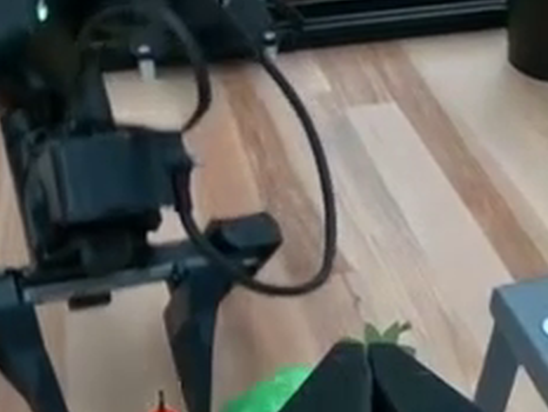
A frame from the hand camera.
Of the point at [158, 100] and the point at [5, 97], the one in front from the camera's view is the point at [5, 97].
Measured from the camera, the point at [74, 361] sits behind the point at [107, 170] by 9.2 centimeters.
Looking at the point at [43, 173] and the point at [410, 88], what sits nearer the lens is the point at [43, 173].
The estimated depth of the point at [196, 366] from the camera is 35.8 centimeters.
